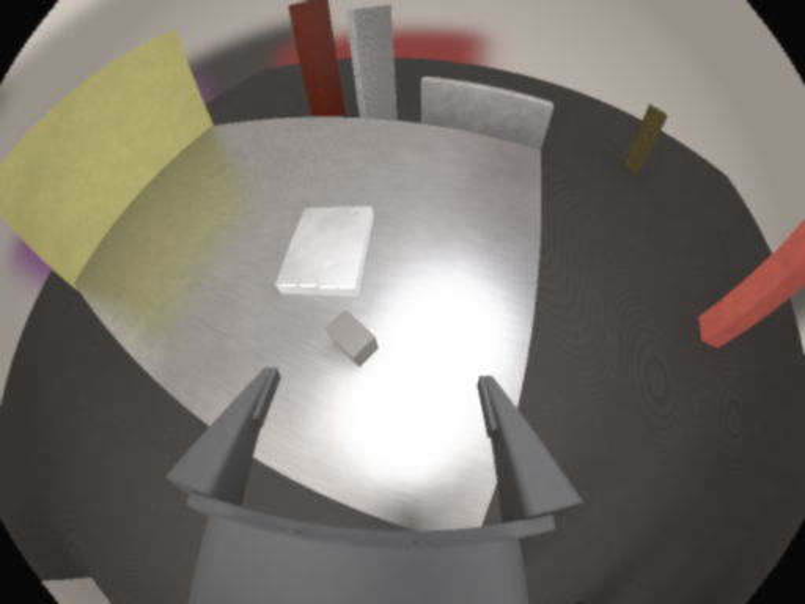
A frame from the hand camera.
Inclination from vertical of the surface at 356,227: 90°
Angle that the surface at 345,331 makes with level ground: 0°
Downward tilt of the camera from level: 61°
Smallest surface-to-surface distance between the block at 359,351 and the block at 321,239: 1.4in
